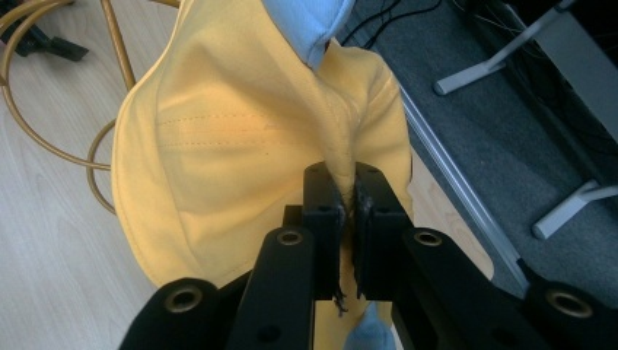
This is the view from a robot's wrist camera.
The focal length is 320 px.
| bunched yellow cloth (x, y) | [233, 146] |
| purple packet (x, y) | no purple packet in view |
